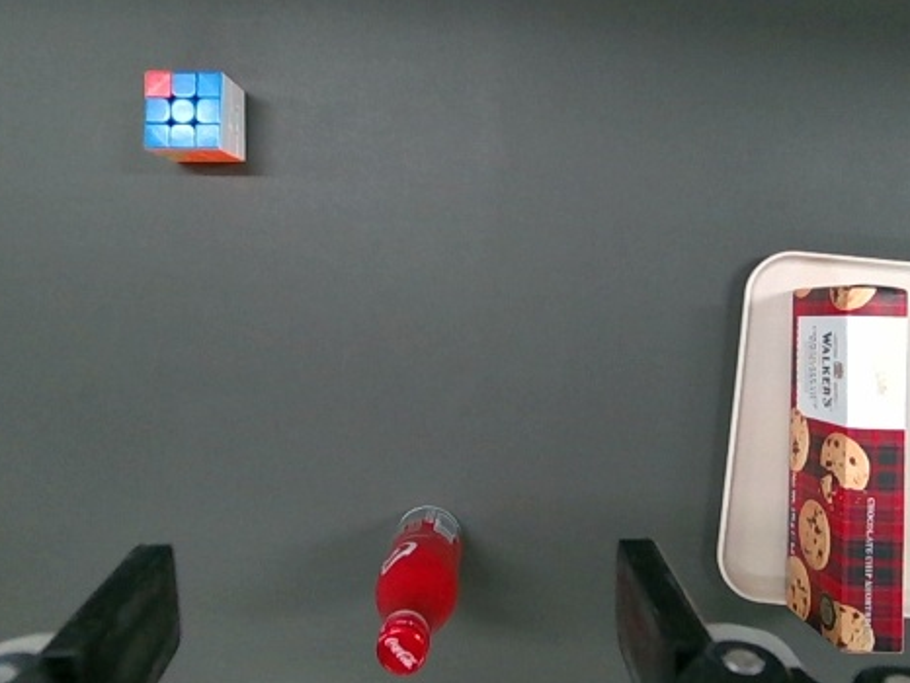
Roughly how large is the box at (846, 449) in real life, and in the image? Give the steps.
True size ≈ 23.7 cm
Edges: (844, 650), (848, 287)
Size in the image = √((848 − 844)² + (650 − 287)²) = 363 px
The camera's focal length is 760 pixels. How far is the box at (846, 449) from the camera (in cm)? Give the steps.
Distance from the camera = focal length × true size / size in the image = 760 × 23.7 / 363 = 49.6 cm
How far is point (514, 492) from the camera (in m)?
0.585
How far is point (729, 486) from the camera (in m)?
0.577
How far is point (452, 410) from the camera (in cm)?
58.5
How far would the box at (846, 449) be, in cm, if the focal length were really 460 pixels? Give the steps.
Distance from the camera = focal length × true size / size in the image = 460 × 23.7 / 363 = 30.0 cm
